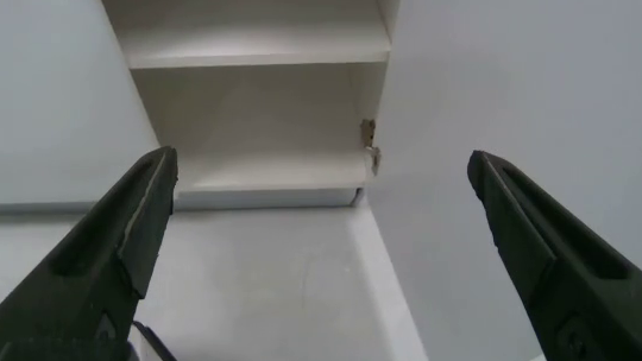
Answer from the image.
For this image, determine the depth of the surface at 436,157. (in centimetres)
I'd say 45.5 cm.
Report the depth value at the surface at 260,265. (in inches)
Looks like 29.9 in.
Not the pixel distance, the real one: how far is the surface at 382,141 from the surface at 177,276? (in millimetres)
Looks like 464 mm.
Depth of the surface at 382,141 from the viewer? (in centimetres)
Its depth is about 64.1 cm.
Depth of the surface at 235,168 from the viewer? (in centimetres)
76.1 cm from the camera.
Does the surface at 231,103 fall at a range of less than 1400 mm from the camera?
Yes
